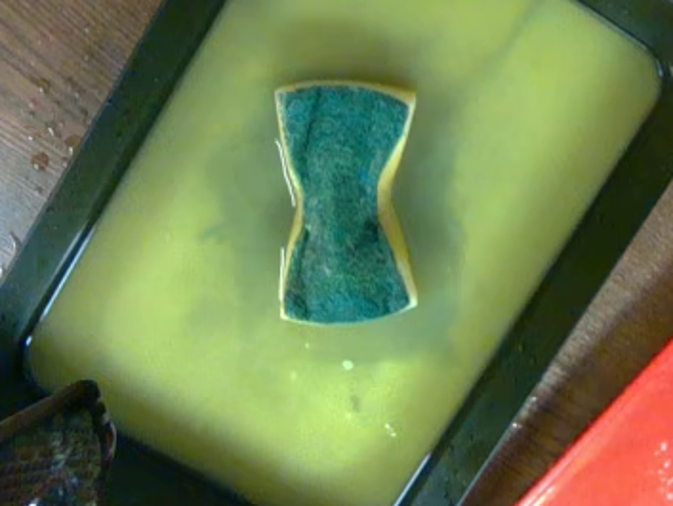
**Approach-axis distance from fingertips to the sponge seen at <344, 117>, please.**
Around 6 in.

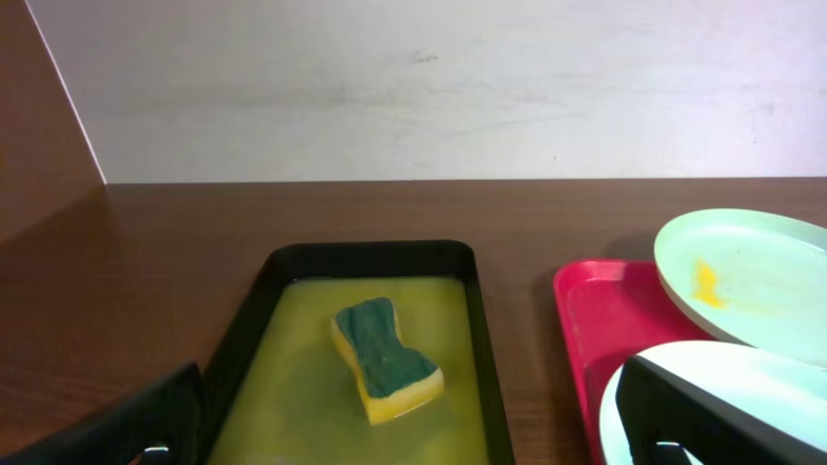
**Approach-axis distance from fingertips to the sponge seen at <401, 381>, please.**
Around 5 in.

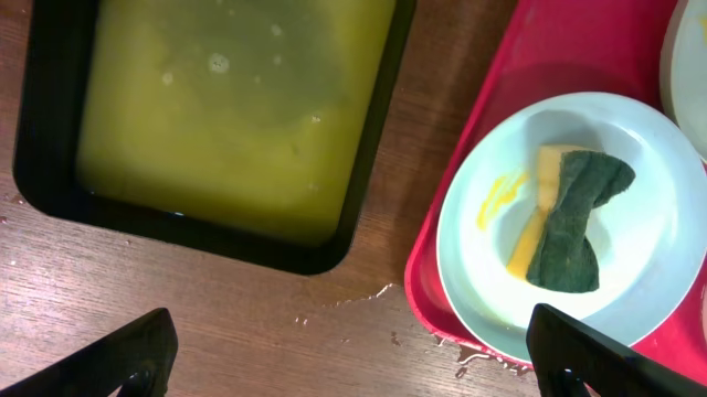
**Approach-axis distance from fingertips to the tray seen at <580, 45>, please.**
Around 7 in.

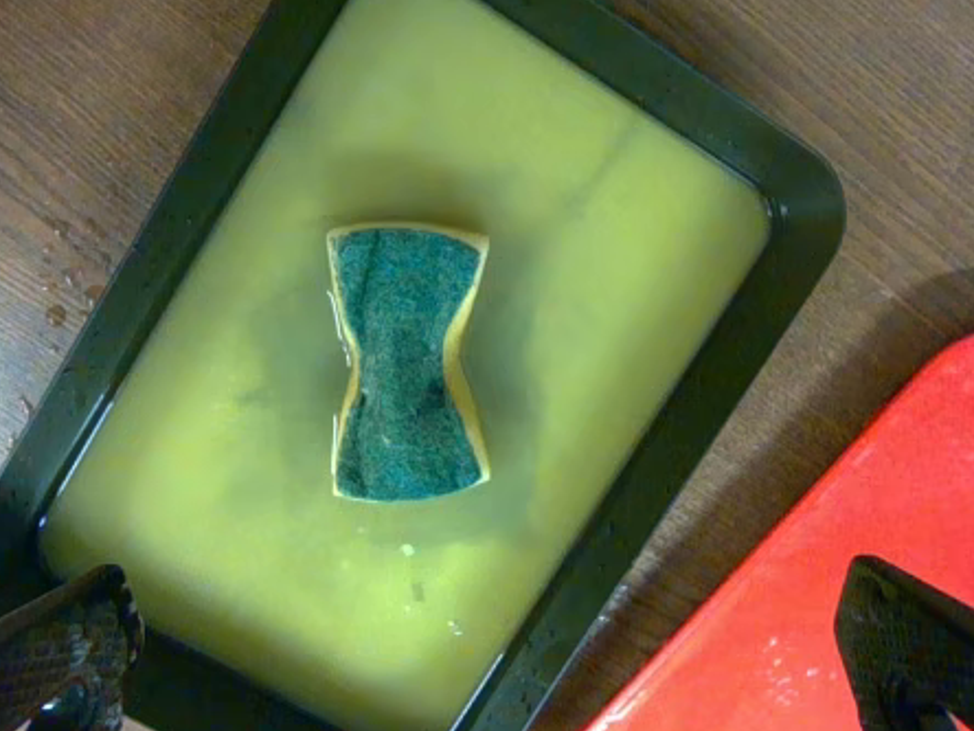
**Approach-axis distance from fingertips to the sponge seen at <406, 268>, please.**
Around 6 in.

